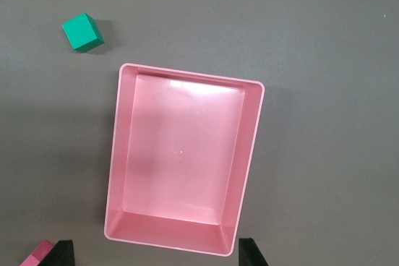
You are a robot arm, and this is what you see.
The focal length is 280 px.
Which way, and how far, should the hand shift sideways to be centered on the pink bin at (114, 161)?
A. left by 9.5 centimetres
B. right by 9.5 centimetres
A. left by 9.5 centimetres
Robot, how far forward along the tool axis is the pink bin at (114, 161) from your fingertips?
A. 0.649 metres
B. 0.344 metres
B. 0.344 metres
